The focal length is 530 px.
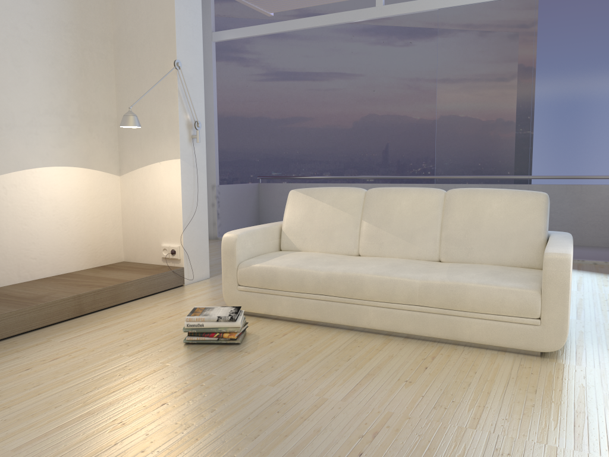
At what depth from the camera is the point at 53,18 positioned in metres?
4.12

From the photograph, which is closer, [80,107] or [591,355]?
[591,355]

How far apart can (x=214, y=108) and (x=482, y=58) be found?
3.58 metres

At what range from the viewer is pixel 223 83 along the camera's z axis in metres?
10.6

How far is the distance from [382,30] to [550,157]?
675cm

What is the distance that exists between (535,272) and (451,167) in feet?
9.93

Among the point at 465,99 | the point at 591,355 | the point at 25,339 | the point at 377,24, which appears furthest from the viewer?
the point at 377,24

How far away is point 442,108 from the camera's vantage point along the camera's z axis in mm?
5942

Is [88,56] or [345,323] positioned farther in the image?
[88,56]

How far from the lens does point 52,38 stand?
4113 millimetres

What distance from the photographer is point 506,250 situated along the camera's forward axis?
10.8 ft

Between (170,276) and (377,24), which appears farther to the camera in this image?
(377,24)

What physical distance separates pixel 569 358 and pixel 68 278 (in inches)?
138

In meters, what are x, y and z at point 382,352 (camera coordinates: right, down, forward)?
(0.43, 0.67, 2.87)

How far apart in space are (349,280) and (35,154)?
2623 mm

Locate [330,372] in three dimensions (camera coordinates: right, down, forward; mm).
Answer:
(130, 708, 2590)

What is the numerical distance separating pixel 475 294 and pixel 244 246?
1581 millimetres

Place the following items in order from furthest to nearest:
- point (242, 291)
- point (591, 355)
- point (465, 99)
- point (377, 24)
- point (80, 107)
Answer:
point (377, 24) → point (465, 99) → point (80, 107) → point (242, 291) → point (591, 355)

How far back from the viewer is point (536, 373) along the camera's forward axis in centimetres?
255

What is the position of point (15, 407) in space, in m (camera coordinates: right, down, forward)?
(-1.22, 0.76, 2.24)

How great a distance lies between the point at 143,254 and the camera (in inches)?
187

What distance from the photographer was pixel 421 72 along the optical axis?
1150 cm

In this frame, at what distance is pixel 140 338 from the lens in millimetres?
3148
